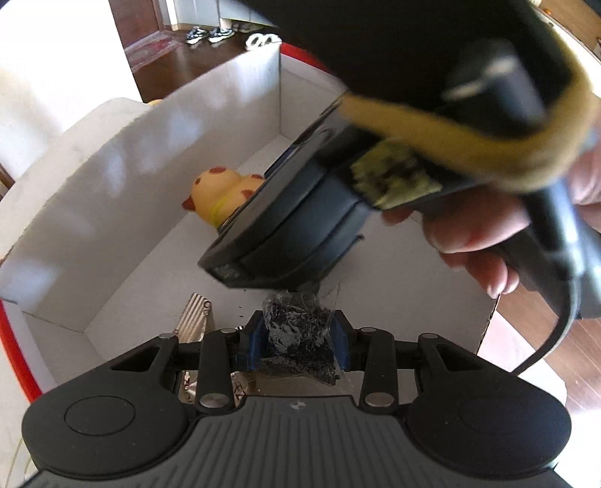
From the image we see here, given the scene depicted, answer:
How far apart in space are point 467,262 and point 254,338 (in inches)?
3.67

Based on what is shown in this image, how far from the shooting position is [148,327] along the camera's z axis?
20.0 cm

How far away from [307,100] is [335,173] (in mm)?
171

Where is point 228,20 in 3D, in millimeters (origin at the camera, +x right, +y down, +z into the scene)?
(-567, -1884, 1666)

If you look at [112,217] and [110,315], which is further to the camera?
[110,315]

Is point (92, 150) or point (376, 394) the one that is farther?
point (92, 150)

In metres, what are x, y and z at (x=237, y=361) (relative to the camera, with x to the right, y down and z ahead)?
(-0.022, 0.041, 0.097)

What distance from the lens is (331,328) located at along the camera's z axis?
131 millimetres

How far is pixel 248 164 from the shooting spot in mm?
263

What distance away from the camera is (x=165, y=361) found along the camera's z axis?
0.247 feet

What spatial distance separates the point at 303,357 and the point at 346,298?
0.095 meters

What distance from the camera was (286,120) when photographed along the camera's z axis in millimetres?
246

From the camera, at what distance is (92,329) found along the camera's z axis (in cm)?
18.9

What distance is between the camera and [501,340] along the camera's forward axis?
210 millimetres

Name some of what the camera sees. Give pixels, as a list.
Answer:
- ribbed silver packet (192, 316)

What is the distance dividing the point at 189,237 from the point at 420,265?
0.204 metres

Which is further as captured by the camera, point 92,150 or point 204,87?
point 92,150

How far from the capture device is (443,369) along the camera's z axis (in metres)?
0.069
